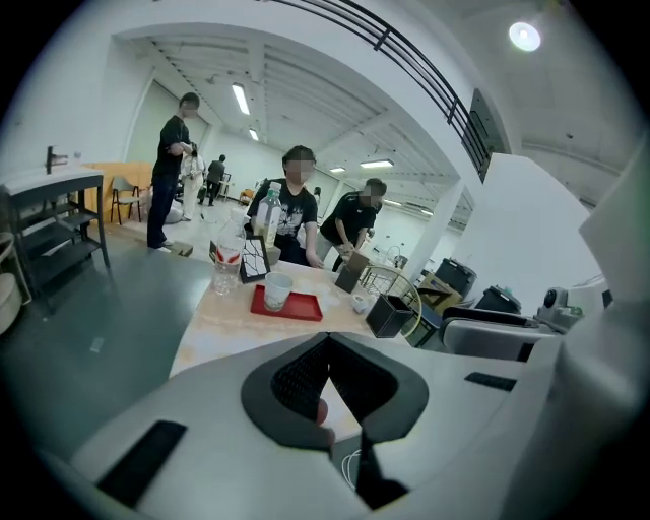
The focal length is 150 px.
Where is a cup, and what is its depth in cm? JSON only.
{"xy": [276, 291], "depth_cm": 35.1}
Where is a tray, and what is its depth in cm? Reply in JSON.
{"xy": [296, 306], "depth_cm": 43.0}
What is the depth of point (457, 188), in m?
1.972
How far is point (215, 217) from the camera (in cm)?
329.0
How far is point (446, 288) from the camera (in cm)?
176.9
